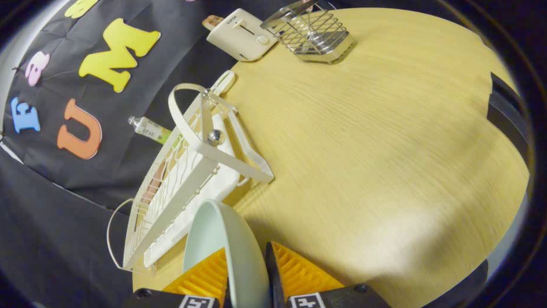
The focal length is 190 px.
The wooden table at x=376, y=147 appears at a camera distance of 5.0 inches.
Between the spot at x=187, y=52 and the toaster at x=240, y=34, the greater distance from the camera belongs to the spot at x=187, y=52.
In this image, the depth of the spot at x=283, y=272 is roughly 3.5 inches.
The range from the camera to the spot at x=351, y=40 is 7.6 inches.
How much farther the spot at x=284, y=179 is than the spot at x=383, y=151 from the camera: 2.3 inches.
